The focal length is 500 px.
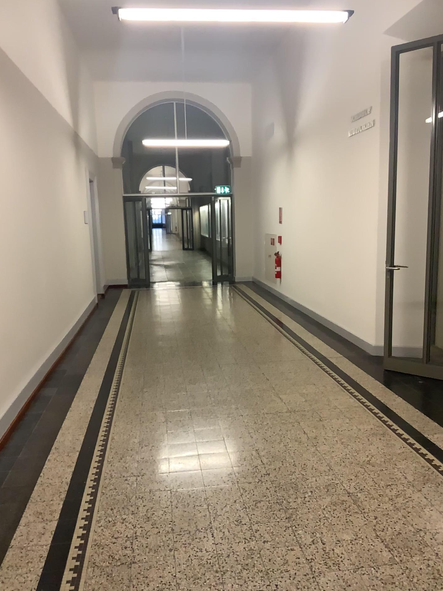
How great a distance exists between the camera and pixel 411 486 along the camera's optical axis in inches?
114

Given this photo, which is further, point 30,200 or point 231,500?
point 30,200

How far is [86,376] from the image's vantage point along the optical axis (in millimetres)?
4929

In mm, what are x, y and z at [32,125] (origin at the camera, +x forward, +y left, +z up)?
(4711, 1792, 1607)

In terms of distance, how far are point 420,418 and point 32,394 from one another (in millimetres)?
3215

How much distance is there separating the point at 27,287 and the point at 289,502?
2944mm

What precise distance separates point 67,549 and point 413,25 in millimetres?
5006

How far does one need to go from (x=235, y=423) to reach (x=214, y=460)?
608 millimetres

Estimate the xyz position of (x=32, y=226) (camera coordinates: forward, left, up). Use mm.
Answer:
(4659, 1769, 645)

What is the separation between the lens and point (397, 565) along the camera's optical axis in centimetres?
226

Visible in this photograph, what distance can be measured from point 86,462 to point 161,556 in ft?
3.56

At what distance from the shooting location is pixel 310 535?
2479 mm

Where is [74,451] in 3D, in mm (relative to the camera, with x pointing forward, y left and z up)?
(3406, 1000, -1059)

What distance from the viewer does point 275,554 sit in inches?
92.5

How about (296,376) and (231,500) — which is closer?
(231,500)

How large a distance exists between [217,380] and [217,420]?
36.6 inches

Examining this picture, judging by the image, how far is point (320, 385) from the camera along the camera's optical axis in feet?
15.1

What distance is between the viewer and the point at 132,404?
423 cm

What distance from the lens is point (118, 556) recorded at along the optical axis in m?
2.36

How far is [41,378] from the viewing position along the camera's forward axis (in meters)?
4.77
